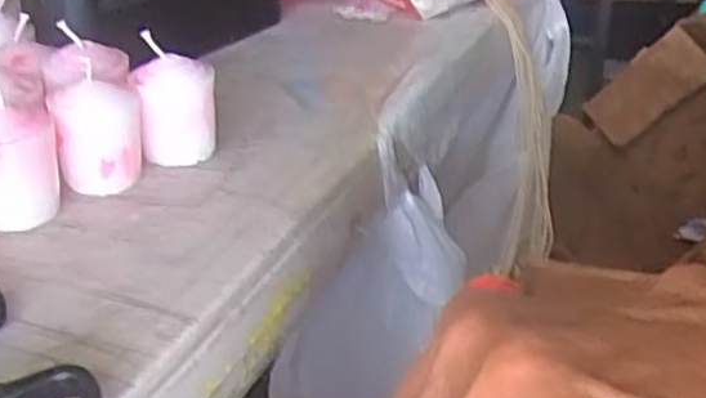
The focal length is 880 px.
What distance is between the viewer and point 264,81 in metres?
0.499

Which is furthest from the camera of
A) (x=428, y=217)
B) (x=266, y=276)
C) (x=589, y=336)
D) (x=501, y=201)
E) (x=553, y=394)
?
(x=501, y=201)

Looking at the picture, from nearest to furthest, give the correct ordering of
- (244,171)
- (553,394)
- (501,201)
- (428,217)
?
1. (553,394)
2. (244,171)
3. (428,217)
4. (501,201)

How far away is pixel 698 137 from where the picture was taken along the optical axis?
3.776 ft

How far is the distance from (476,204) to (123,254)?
0.324 meters

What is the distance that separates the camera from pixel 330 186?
0.392 meters

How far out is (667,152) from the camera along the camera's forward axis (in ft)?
3.796

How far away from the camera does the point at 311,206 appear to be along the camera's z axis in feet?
1.230

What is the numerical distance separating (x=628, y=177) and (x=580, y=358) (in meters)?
1.006

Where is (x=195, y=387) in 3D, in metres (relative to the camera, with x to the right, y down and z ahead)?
(-0.054, 0.064, 0.298)

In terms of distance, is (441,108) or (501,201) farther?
(501,201)

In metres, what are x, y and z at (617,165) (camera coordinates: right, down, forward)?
(0.340, -0.043, 1.130)

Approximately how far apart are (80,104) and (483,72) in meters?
0.316

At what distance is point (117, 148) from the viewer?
1.223ft

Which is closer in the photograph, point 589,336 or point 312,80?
point 589,336

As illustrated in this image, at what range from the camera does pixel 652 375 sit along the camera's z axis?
0.205 m

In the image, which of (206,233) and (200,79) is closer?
(206,233)

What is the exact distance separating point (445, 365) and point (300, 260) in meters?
0.152

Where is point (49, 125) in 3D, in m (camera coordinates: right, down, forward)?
(-0.123, -0.030, 0.353)

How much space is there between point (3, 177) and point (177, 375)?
116 mm

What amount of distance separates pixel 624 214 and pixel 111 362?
101.9 cm

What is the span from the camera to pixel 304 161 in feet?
1.326

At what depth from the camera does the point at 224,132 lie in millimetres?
433
